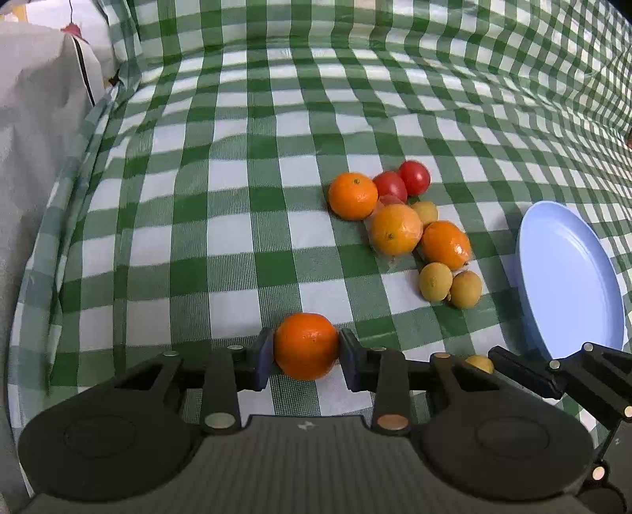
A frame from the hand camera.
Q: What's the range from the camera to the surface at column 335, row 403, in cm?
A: 16.9 cm.
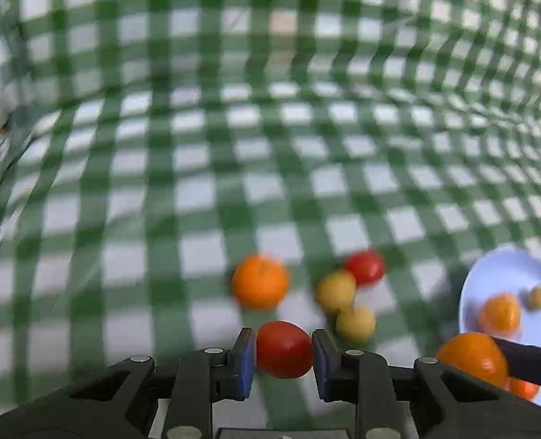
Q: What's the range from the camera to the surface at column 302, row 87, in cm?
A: 42.8 cm.
